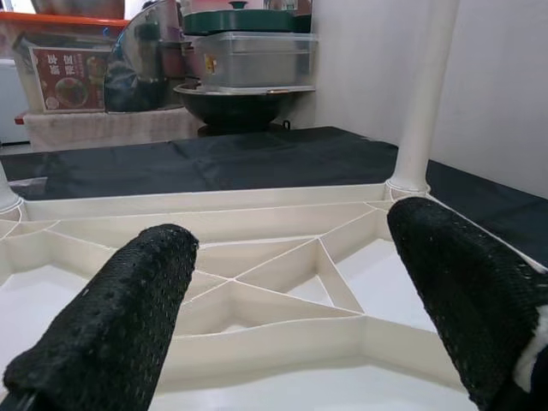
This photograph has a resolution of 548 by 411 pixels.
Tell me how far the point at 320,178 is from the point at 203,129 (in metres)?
0.55

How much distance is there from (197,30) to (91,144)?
0.50m

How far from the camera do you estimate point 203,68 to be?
102.5 centimetres

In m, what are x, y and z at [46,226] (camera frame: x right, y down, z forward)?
(-0.212, 0.022, 0.318)

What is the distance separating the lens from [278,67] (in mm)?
945

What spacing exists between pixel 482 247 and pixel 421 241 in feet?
0.06

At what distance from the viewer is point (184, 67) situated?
1.23 m

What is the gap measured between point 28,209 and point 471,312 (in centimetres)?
40.4

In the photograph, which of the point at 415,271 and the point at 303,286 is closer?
the point at 415,271

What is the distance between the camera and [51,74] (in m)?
1.03

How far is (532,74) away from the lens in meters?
0.53

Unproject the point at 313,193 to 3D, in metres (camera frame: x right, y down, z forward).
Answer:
(0.042, -0.012, 0.409)

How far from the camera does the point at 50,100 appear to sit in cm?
105.0

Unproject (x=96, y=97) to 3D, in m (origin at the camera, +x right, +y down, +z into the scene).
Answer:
(-0.569, -0.332, 1.090)

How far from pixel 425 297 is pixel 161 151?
68.5 centimetres

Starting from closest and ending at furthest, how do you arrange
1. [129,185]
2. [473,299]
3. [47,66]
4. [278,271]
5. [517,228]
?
[473,299], [278,271], [517,228], [129,185], [47,66]

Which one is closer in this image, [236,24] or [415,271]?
[415,271]

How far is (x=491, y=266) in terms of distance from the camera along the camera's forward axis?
2.58 inches

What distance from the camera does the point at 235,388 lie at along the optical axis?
187 millimetres

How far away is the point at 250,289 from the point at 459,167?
1.851 ft

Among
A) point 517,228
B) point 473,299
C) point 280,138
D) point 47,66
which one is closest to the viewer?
point 473,299

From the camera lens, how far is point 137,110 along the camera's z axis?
1.14 metres

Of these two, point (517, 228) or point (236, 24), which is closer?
point (517, 228)
